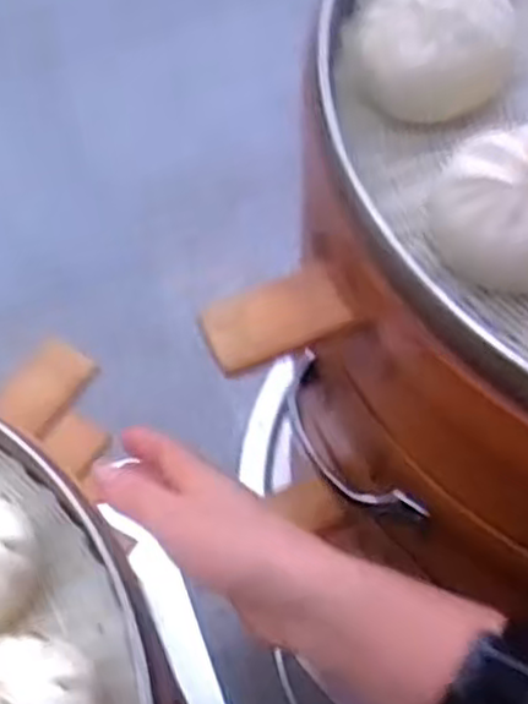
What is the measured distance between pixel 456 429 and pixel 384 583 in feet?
0.287

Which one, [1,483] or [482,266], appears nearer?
[482,266]

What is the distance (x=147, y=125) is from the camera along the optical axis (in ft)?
6.130

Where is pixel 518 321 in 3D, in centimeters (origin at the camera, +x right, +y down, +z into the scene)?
(11.0, -1.0, 41.0)

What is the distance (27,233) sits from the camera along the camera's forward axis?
1868 millimetres

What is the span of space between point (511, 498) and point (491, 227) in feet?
0.387

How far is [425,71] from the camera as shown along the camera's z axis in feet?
1.475

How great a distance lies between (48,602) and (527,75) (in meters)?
0.362

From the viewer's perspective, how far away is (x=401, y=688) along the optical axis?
1.118 ft

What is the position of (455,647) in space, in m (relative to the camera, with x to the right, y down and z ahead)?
(0.074, 0.114, 0.335)

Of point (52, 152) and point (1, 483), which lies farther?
point (52, 152)

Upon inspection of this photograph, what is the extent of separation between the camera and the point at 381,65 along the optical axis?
0.456 meters

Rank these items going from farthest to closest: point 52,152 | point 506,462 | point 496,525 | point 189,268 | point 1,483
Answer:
1. point 52,152
2. point 189,268
3. point 1,483
4. point 496,525
5. point 506,462

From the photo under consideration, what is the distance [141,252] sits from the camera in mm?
1783

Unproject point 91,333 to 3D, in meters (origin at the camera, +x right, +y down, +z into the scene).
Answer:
(-0.349, -0.033, 1.796)

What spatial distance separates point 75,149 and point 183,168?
0.268 m

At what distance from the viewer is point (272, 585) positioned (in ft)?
1.183

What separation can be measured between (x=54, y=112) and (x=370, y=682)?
70.39 inches

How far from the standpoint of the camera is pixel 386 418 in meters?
0.461

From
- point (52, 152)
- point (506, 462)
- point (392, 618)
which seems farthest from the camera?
point (52, 152)

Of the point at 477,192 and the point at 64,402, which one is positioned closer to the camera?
the point at 477,192

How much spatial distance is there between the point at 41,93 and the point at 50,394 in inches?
62.97

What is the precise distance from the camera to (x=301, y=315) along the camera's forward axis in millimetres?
435
